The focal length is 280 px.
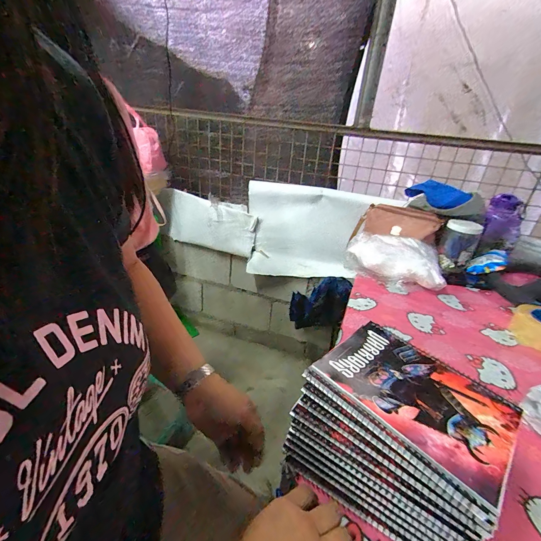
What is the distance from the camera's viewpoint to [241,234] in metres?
1.35

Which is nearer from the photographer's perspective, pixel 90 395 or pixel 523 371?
pixel 90 395

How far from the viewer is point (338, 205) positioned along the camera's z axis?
3.844 ft

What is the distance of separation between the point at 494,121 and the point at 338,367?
2.03 m

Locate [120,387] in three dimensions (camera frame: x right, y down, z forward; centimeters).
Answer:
(-10.4, 8.2, 19.7)

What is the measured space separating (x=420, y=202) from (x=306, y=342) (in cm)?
83.6

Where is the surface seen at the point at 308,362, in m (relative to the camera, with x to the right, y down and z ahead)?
(0.194, 0.468, 1.428)

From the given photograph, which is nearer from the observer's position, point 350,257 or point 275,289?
point 350,257

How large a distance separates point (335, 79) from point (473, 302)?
4.225ft

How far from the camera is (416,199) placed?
1.03m

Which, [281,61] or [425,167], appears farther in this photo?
[281,61]

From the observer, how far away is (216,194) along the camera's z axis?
53.40 inches

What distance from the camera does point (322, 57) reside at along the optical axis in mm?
1500

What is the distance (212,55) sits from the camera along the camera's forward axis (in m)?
1.61

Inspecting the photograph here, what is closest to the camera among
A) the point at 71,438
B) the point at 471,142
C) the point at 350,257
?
the point at 71,438

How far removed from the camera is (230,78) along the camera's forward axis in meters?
1.61

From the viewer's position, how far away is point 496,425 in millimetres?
307

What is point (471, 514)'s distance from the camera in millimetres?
246

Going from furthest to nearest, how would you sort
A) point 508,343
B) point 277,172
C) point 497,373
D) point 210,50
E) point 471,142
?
1. point 210,50
2. point 277,172
3. point 471,142
4. point 508,343
5. point 497,373

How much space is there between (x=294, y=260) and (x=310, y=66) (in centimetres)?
108.1

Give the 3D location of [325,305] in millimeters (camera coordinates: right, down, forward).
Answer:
(250, 158, 1289)

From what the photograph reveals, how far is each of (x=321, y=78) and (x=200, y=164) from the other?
79.7 centimetres

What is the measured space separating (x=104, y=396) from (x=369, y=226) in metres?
1.05
